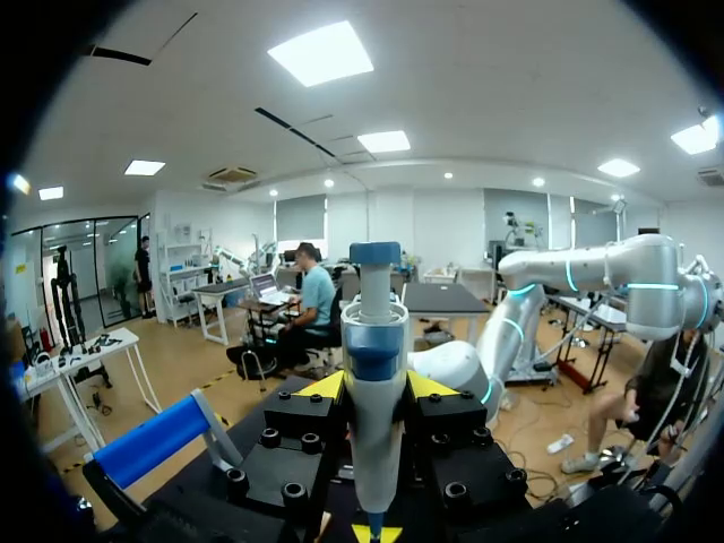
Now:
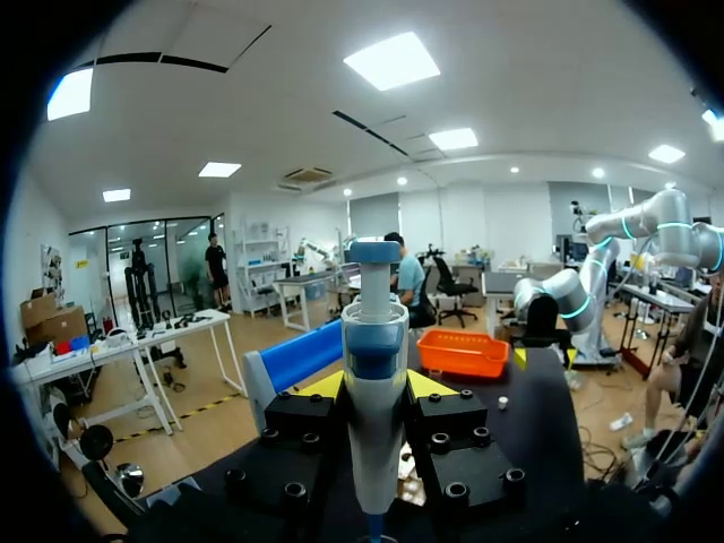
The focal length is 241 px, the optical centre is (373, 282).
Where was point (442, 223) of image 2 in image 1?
[369, 227]
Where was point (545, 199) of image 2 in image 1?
[479, 205]
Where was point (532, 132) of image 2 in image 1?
[471, 138]
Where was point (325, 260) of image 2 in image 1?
[240, 269]
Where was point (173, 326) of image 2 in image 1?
[88, 351]
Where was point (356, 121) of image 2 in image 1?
[280, 119]
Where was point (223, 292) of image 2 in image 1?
[149, 297]
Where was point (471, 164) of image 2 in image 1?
[401, 168]
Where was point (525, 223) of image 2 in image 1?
[456, 229]
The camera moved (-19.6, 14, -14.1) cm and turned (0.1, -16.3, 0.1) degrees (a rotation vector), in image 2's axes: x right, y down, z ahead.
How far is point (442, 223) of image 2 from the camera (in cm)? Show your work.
Same point in image 1: (369, 227)
Lens distortion: small
Corrected for the turn = (369, 227) rotated by (-0.1, 16.3, -0.1) degrees = (439, 225)
Shift in x = 439 - 442 = -3 px, too small to triangulate
Depth: about 525.4 cm
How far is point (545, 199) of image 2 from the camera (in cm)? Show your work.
Same point in image 1: (479, 205)
Lens distortion: too large to triangulate
Depth: about 405.7 cm
